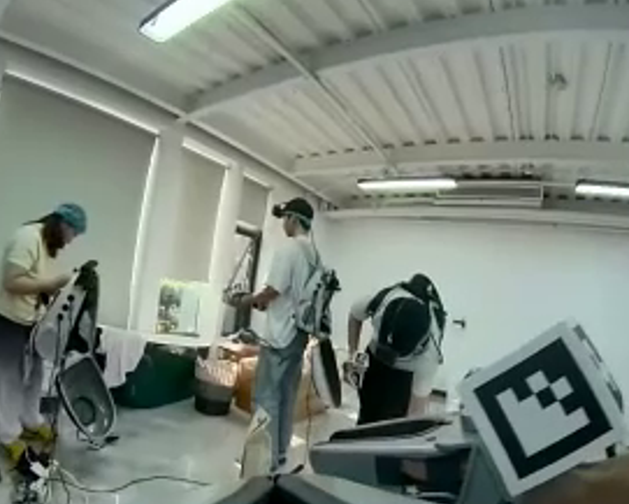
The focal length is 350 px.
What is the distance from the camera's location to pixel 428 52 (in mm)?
2087

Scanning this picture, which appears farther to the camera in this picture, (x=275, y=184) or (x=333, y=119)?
(x=275, y=184)

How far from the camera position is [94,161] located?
2699mm

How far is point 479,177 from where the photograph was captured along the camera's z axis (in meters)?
4.206

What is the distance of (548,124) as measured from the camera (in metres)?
2.889

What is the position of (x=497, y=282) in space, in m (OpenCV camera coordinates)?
(2.344, 0.331, 4.298)

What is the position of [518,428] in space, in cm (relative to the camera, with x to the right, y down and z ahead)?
(10.1, 8.1, 14.6)

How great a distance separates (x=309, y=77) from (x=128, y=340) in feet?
7.436

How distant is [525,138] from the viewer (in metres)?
3.198

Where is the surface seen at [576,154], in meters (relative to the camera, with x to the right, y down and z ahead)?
(2.433, -0.965, 2.945)

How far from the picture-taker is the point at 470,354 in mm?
4287

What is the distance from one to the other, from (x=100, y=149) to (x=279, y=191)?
2.401m

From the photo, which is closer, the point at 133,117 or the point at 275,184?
the point at 133,117

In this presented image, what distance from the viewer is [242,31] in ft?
7.637

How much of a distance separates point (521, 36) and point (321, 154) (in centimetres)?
280.5

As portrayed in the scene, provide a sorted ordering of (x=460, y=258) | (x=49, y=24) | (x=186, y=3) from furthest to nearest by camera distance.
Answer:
(x=460, y=258) > (x=49, y=24) > (x=186, y=3)

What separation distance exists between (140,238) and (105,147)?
2.942ft

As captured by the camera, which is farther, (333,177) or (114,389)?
(333,177)

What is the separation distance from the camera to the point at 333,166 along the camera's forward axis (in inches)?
166.90

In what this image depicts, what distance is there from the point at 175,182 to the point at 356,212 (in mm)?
2551

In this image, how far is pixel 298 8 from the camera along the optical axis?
2.064 metres

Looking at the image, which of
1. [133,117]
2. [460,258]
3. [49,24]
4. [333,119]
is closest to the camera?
[49,24]

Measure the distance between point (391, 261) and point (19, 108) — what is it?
455.3 cm
